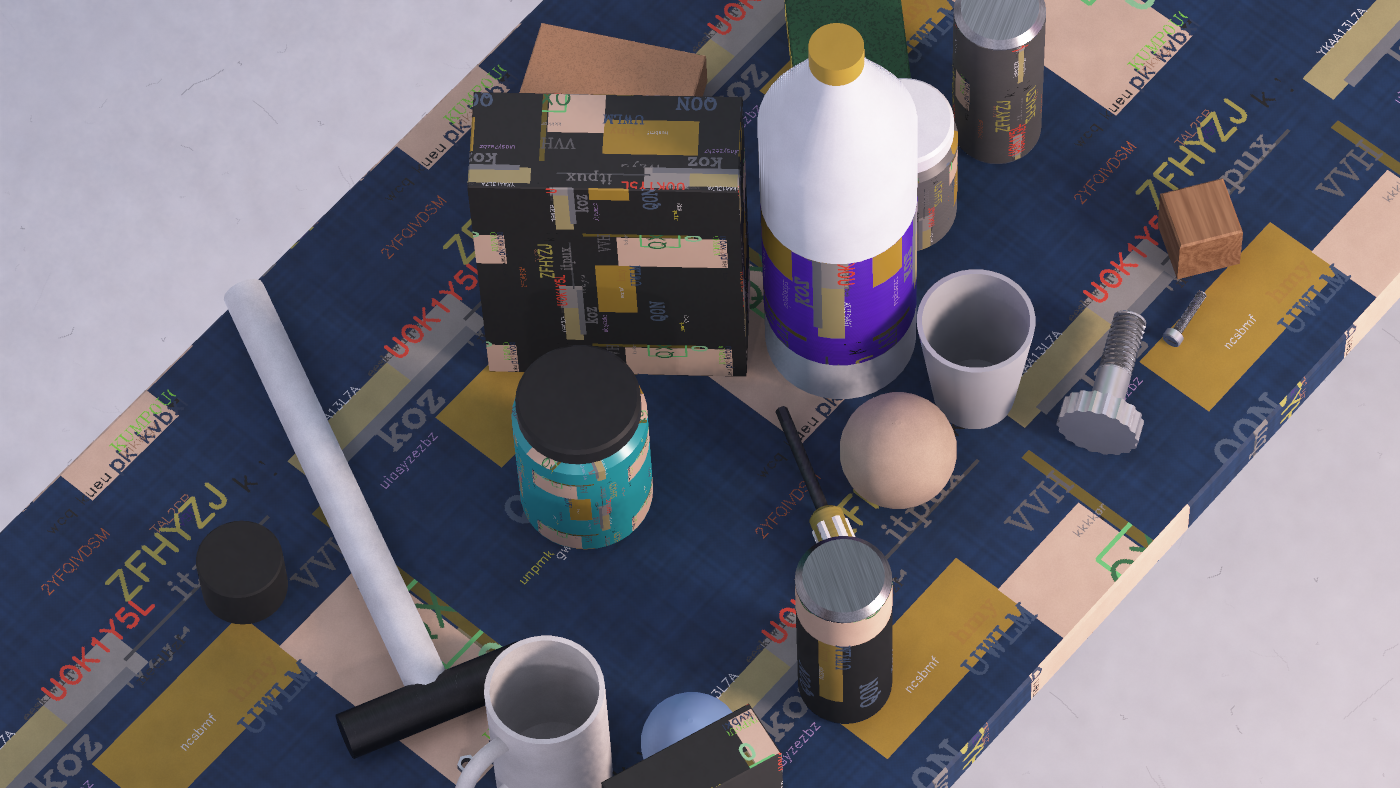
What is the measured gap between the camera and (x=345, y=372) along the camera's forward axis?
11.376ft

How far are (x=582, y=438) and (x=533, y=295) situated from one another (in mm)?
114

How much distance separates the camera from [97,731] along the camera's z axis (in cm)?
335.9

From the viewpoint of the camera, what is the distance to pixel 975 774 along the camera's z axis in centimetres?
405.5

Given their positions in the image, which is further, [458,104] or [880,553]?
[458,104]

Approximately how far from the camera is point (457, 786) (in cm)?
325.1

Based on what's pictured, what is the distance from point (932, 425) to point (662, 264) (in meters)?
0.179

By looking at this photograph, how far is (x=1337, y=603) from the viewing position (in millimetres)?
4110

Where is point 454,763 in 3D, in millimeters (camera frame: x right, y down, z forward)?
(-138, 207, 3343)

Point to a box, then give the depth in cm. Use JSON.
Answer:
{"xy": [612, 229], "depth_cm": 331.7}

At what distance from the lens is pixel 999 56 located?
134.45 inches

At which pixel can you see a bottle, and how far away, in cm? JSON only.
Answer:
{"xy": [838, 219], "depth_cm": 327.2}

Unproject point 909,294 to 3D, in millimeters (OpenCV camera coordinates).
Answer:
(119, -57, 3393)

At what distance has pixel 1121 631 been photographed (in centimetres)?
410.4

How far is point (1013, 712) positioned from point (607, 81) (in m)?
0.458

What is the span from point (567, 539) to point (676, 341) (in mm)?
133

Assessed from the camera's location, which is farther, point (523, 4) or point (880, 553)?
point (523, 4)

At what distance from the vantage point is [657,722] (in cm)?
329.7

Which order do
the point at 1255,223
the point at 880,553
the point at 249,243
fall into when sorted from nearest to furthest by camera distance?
1. the point at 880,553
2. the point at 1255,223
3. the point at 249,243
